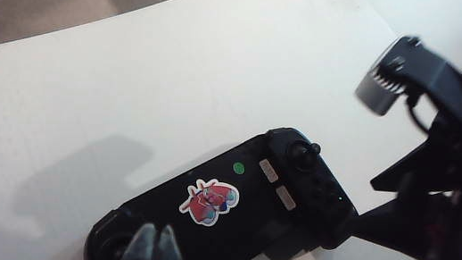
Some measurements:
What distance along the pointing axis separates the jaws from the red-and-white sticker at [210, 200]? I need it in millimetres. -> 165 mm
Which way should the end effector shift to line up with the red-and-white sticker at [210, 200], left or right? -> right
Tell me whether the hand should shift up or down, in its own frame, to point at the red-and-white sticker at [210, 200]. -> down
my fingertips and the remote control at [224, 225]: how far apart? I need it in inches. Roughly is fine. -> 9 in
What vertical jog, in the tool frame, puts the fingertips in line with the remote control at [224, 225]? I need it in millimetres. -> 163 mm down
